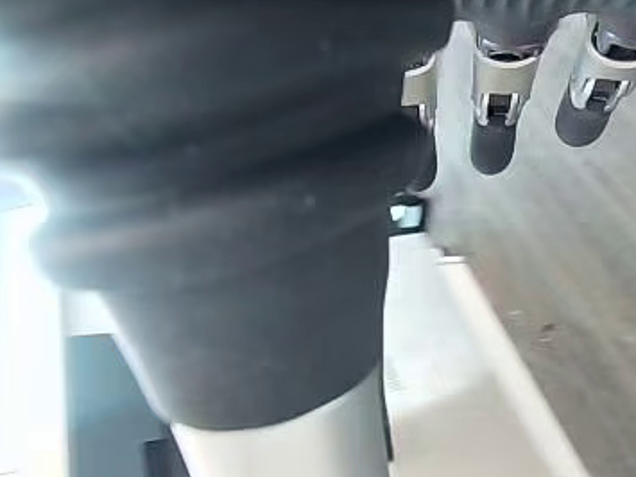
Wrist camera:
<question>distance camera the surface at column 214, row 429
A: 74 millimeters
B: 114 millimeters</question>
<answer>A: 74 millimeters</answer>
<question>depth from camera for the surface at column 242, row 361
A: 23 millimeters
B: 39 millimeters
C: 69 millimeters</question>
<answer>C: 69 millimeters</answer>
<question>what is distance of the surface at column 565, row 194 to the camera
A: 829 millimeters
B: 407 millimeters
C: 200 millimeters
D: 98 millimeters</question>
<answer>A: 829 millimeters</answer>
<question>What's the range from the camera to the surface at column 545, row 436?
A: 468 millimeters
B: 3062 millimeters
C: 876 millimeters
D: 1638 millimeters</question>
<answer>C: 876 millimeters</answer>
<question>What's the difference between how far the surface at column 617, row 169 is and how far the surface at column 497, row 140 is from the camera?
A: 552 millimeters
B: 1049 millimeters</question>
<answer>A: 552 millimeters</answer>
